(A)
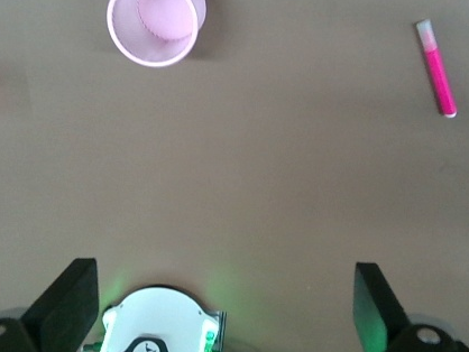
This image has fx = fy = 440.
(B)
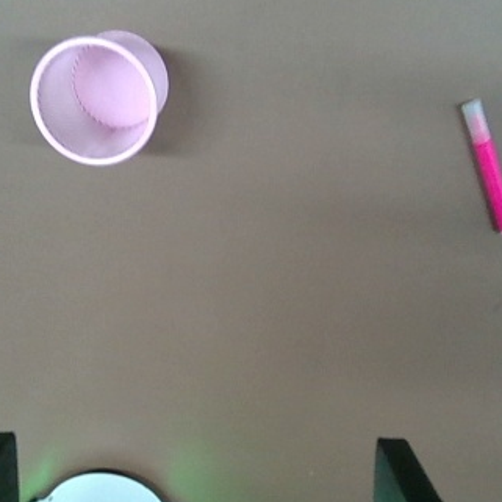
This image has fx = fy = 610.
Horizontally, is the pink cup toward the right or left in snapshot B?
left
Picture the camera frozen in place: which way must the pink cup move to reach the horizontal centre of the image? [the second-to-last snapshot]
right
